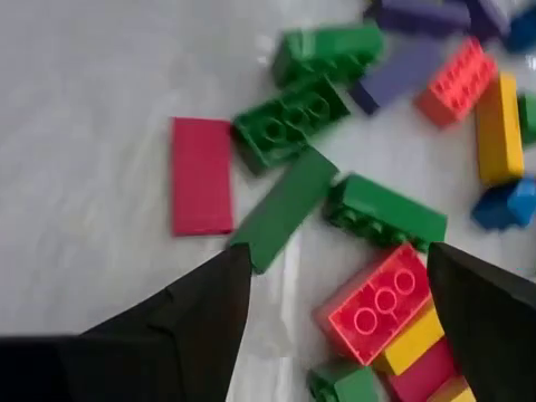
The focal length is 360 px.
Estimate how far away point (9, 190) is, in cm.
16.7
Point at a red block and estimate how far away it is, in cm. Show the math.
Pixel: (201, 155)
Endpoints: (199, 120), (202, 234)
Size in pixels = sqrt((202 - 199)^2 + (234 - 120)^2) = 114 px
Physical size ≈ 6.0 cm
Distance from the camera = focal length * physical size / size in pixels = 360 * 6.0 / 114 = 18.9 cm
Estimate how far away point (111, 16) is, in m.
0.204
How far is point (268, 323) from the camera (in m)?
0.190
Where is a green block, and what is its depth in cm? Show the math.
Pixel: (299, 190)
Endpoints: (266, 195), (301, 223)
Size in pixels = sqrt((301 - 266)^2 + (223 - 195)^2) = 45 px
Physical size ≈ 2.4 cm
Distance from the camera = focal length * physical size / size in pixels = 360 * 2.4 / 45 = 19.2 cm
